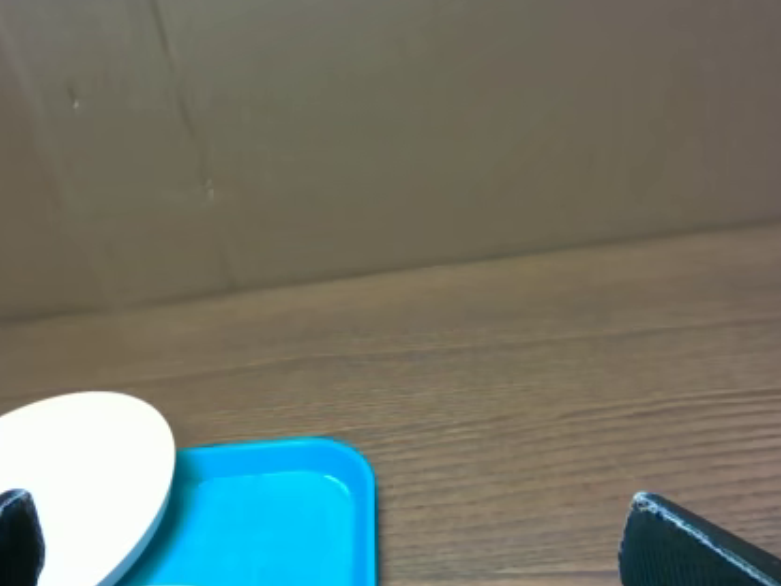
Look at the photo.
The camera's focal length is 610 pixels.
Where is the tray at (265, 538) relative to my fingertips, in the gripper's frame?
left by 0.035 m, then down by 0.183 m, then forward by 0.176 m

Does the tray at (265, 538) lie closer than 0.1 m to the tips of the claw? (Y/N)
N

